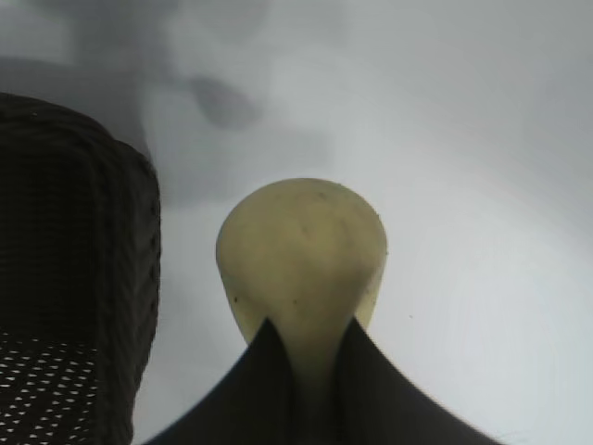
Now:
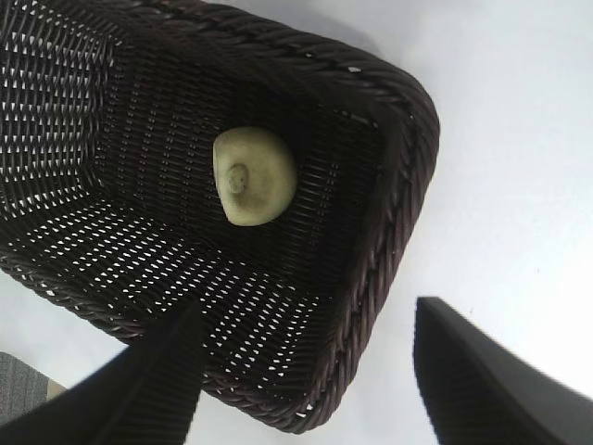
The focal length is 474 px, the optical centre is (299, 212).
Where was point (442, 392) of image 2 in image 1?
on the gripper
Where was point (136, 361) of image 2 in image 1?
on the gripper
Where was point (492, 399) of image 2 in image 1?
on the gripper
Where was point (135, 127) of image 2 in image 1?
out of view
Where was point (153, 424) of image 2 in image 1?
on the gripper
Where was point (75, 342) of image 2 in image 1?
out of view
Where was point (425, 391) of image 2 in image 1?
on the gripper
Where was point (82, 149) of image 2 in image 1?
out of view
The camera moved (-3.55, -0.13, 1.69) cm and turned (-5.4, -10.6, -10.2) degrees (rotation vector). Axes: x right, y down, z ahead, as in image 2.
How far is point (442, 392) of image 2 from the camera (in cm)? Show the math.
In image 1: it moves with the camera, so can't triangulate
Depth ≈ 10.3 cm
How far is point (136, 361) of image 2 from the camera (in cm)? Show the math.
In image 1: it moves with the camera, so can't triangulate
Depth ≈ 8.8 cm
